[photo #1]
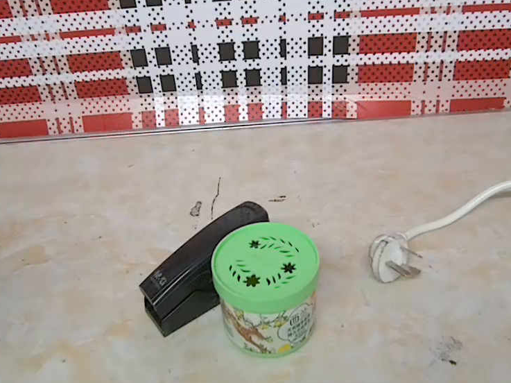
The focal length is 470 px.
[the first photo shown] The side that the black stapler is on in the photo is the left.
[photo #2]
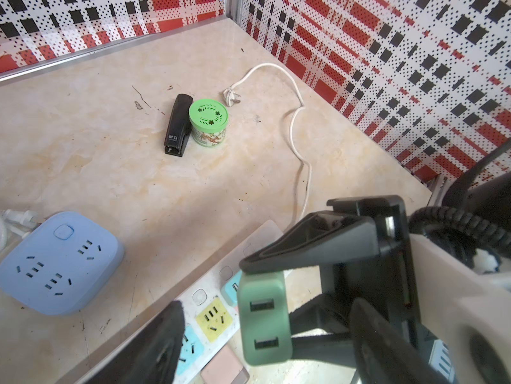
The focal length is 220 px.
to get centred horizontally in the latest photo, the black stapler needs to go right.
